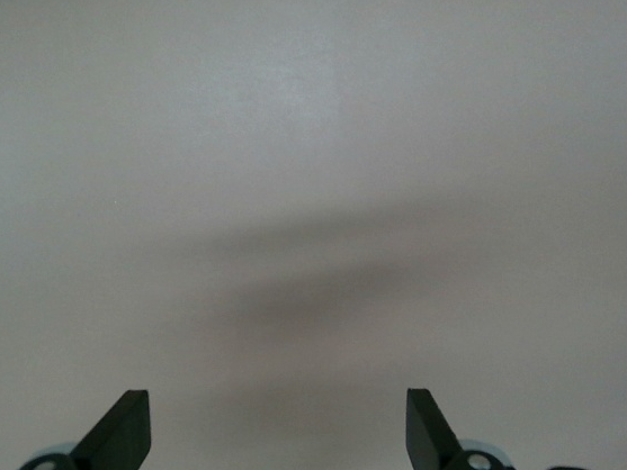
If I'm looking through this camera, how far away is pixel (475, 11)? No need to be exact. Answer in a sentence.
The depth of pixel (475, 11) is 46 cm.
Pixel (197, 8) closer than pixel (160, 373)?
Yes.
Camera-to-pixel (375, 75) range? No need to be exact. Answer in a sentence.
Pixel (375, 75) appears at a camera distance of 47 cm.
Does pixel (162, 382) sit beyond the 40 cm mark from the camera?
Yes.
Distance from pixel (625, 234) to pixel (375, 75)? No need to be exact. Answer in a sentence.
The direct distance between pixel (375, 75) and pixel (625, 234) works out to 35 cm.
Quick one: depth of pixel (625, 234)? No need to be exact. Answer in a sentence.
Pixel (625, 234) sits 51 cm from the camera.
